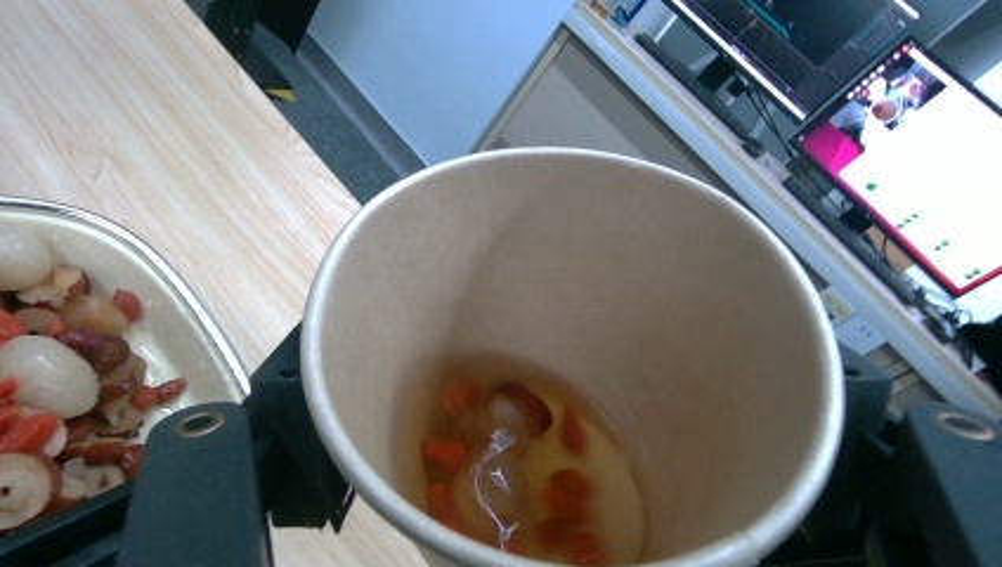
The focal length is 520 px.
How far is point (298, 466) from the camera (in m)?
0.075
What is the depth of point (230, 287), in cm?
33.9
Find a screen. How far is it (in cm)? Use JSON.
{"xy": [934, 154], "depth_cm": 128.3}
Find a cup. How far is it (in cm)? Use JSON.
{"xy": [568, 263], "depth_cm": 11.5}
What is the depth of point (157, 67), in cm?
43.3
